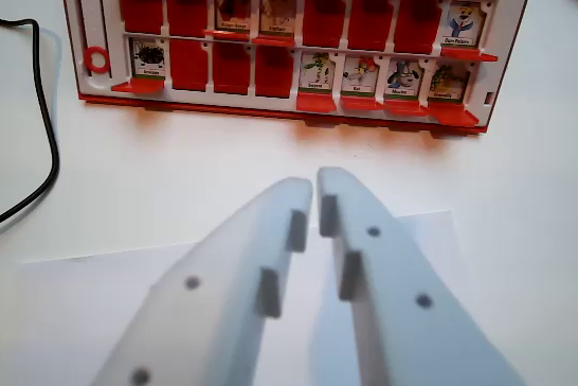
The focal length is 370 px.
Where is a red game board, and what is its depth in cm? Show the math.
Pixel: (84, 4)
Opposite edges: (67, 15), (521, 15)
Apparent span = 521 - 67 = 454 px
Actual span ≈ 30.7 cm
Distance = focal length × actual span / apparent span = 370 × 30.7 / 454 = 25.0 cm
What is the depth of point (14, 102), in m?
0.294
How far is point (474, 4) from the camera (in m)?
0.245
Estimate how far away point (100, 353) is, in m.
0.223
